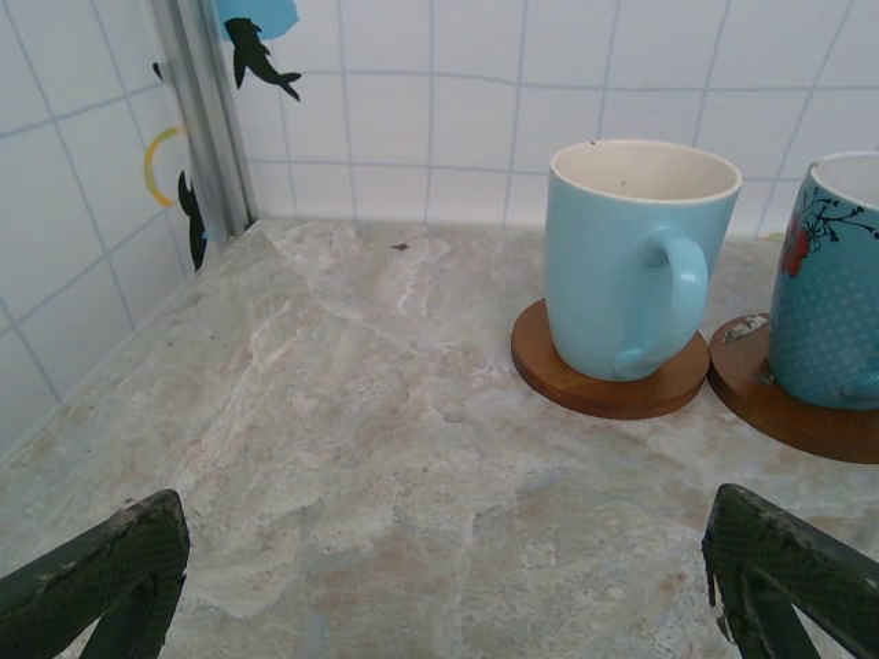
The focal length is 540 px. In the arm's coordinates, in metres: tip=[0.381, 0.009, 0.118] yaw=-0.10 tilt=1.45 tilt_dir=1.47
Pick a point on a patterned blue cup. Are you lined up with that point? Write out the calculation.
Patterned blue cup: at (826, 301)
Where the gripper would land, going straight down: below the picture
Gap right in the picture ≈ 0.164 m
Gap up in the picture ≈ 0.136 m
Picture right, in the arm's axes = (cos(yaw), sin(yaw)) = (cos(-0.10), sin(-0.10)) = (0.995, -0.100)
Picture up, in the arm's axes = (-sin(yaw), cos(yaw)) = (0.100, 0.995)
Move = gap right × picture right + gap up × picture up = 0.164 × (0.995, -0.100) + 0.136 × (0.100, 0.995) = (0.177, 0.119) m
Goal = tip + move = (0.381, 0.009) + (0.177, 0.119) = (0.558, 0.128) m
Distance to move = √(0.177² + 0.119²) = 0.213 m
Lined up (within 0.02 m)? 0.213 ≥ 0.02, so no
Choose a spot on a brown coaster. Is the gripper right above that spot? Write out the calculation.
Brown coaster: at (831, 433)
Where the gripper would land, going straight down: below the picture
Gap right in the picture ≈ 0.180 m
Gap up in the picture ≈ 0.119 m
Picture right, in the arm's axes = (cos(yaw), sin(yaw)) = (cos(-0.10), sin(-0.10)) = (0.995, -0.100)
Picture up, in the arm's axes = (-sin(yaw), cos(yaw)) = (0.100, 0.995)
Move = gap right × picture right + gap up × picture up = 0.180 × (0.995, -0.100) + 0.119 × (0.100, 0.995) = (0.191, 0.100) m
Goal = tip + move = (0.381, 0.009) + (0.191, 0.100) = (0.572, 0.109) m
Distance to move = √(0.191² + 0.100²) = 0.216 m
Lined up (within 0.02 m)? 0.216 ≥ 0.02, so no
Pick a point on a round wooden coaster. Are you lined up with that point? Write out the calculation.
Round wooden coaster: at (651, 397)
Where the gripper would land, going straight down: below the picture
Gap right in the picture ≈ 0.105 m
Gap up in the picture ≈ 0.145 m
Picture right, in the arm's axes = (cos(yaw), sin(yaw)) = (cos(-0.10), sin(-0.10)) = (0.995, -0.100)
Picture up, in the arm's axes = (-sin(yaw), cos(yaw)) = (0.100, 0.995)
Move = gap right × picture right + gap up × picture up = 0.105 × (0.995, -0.100) + 0.145 × (0.100, 0.995) = (0.119, 0.134) m
Goal = tip + move = (0.381, 0.009) + (0.119, 0.134) = (0.500, 0.143) m
Distance to move = √(0.119² + 0.134²) = 0.179 m
Lined up (within 0.02 m)? 0.179 ≥ 0.02, so no
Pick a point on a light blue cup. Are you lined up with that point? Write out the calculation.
Light blue cup: at (639, 212)
Where the gripper would land, going straight down: below the picture
Gap right in the picture ≈ 0.077 m
Gap up in the picture ≈ 0.141 m
Picture right, in the arm's axes = (cos(yaw), sin(yaw)) = (cos(-0.10), sin(-0.10)) = (0.995, -0.100)
Picture up, in the arm's axes = (-sin(yaw), cos(yaw)) = (0.100, 0.995)
Move = gap right × picture right + gap up × picture up = 0.077 × (0.995, -0.100) + 0.141 × (0.100, 0.995) = (0.091, 0.133) m
Goal = tip + move = (0.381, 0.009) + (0.091, 0.133) = (0.472, 0.142) m
Distance to move = √(0.091² + 0.133²) = 0.161 m
Lined up (within 0.02 m)? 0.161 ≥ 0.02, so no
